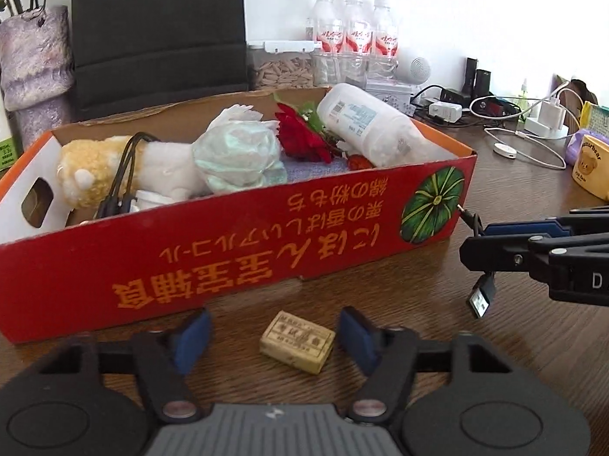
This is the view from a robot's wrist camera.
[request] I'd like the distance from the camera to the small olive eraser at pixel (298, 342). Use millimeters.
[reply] The depth is 145 millimeters.
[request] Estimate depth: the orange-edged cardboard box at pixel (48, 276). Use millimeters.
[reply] Approximately 127 millimeters.
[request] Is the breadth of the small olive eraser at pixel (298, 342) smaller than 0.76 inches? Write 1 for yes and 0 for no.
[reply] 0
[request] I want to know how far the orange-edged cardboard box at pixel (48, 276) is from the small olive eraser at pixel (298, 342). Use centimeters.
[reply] Estimated: 12.5 centimeters.
